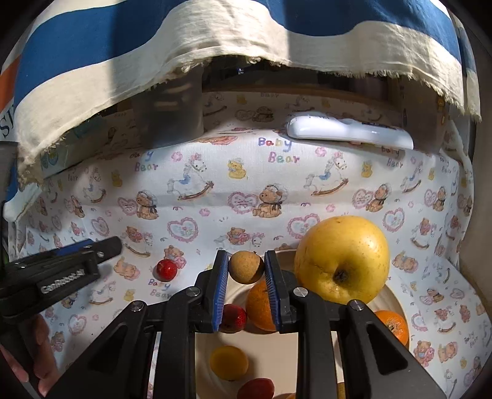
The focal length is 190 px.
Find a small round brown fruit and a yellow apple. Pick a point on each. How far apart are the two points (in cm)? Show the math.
Small round brown fruit: pixel (246, 266), depth ≈ 11.0 cm
Yellow apple: pixel (342, 257), depth ≈ 11.8 cm
Offset in the image plane ≈ 6.7 cm
Depth offset = 11.8 - 11.0 = 0.8 cm
Total distance = √(offset in the image plane² + depth offset²) = √(6.7² + 0.8²) = 6.7 cm
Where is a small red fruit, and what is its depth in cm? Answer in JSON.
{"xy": [234, 317], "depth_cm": 13.6}
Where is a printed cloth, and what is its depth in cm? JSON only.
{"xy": [248, 187], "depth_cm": 17.4}
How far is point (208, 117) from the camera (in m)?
0.24
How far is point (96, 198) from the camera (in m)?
0.18
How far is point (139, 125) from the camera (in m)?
0.17
